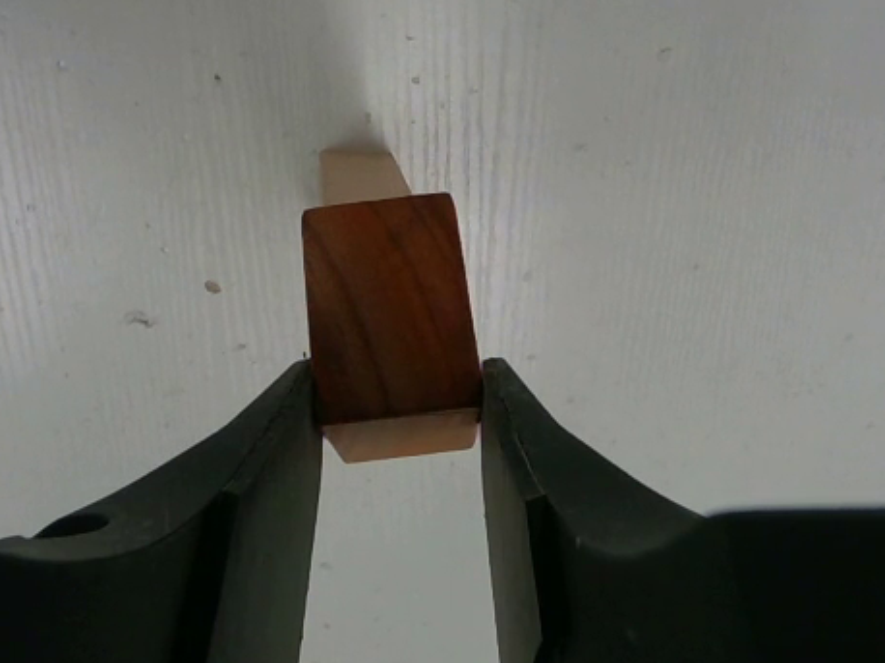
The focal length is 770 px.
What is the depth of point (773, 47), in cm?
26.1
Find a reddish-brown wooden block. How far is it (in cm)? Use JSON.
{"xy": [395, 348], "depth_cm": 14.2}
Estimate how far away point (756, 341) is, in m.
0.30
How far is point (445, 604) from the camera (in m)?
0.33
